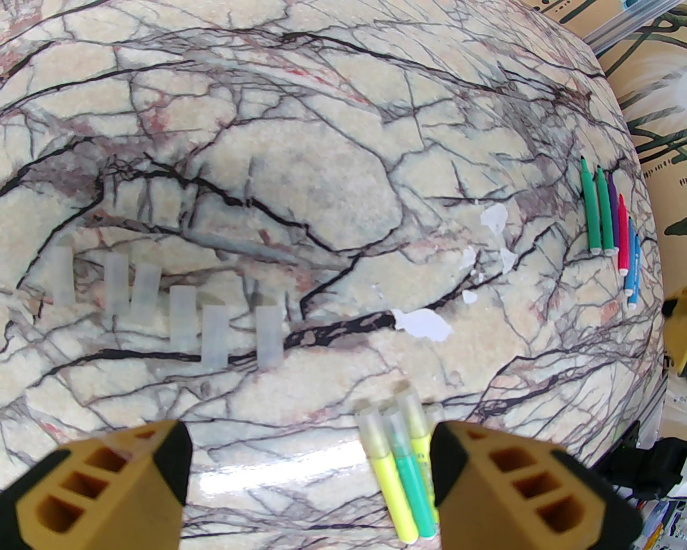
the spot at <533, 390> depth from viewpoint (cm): 26
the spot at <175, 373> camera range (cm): 19
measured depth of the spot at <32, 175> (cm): 18
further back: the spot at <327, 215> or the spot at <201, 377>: spot at <327, 215>
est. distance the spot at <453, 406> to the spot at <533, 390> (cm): 10
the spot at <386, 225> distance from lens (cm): 24
